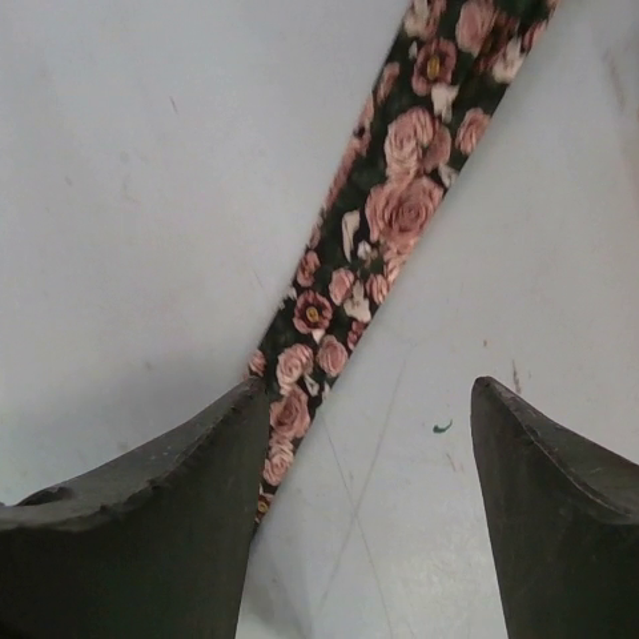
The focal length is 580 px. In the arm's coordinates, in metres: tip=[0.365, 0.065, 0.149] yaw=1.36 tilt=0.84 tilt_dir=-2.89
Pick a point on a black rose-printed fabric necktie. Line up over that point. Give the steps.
Black rose-printed fabric necktie: pixel (465, 40)
Where the gripper would land: (501, 316)
Gap right in the picture ≈ -0.016 m
Gap up in the picture ≈ 0.124 m
Picture right, in the arm's axes = (cos(yaw), sin(yaw)) = (cos(1.36), sin(1.36)) = (0.209, 0.978)
Picture up, in the arm's axes = (-sin(yaw), cos(yaw)) = (-0.978, 0.209)
Move = gap right · picture right + gap up · picture up = -0.016 · (0.209, 0.978) + 0.124 · (-0.978, 0.209) = (-0.125, 0.010) m
New position = tip + move = (0.365, 0.065) + (-0.125, 0.010) = (0.240, 0.075) m
Length of the move = √((-0.125)² + 0.010²) = 0.125 m
Lined up before the move (within 0.02 m)? 0.125 ≥ 0.02, so no
